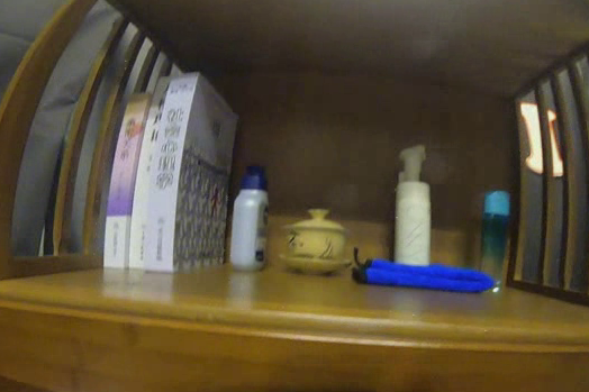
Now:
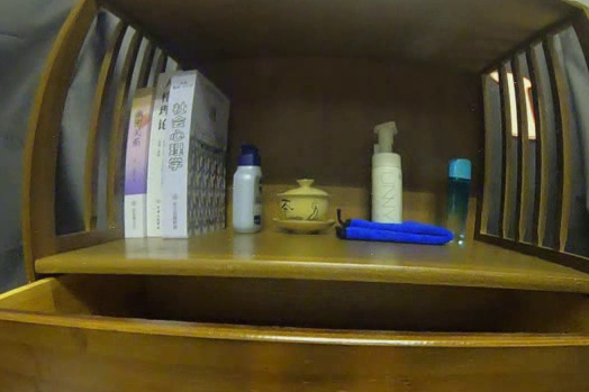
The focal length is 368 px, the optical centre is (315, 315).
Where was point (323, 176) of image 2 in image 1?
[339, 208]
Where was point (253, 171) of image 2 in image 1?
[258, 196]
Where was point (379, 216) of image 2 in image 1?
[403, 256]
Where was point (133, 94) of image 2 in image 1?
[127, 99]
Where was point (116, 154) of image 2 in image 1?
[100, 167]
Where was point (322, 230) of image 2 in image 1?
[336, 272]
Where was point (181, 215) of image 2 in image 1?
[167, 243]
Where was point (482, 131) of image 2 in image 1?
[518, 160]
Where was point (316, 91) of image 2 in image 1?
[335, 110]
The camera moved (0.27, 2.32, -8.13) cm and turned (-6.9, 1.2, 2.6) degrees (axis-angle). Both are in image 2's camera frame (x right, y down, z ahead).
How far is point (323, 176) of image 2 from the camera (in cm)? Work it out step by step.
Match in image 1: (339, 208)
Lens distortion: too large to triangulate
Depth by eye ≈ 55.9 cm
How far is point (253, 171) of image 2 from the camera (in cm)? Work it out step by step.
Match in image 1: (258, 196)
Lens distortion: too large to triangulate
Depth by eye ≈ 44.3 cm
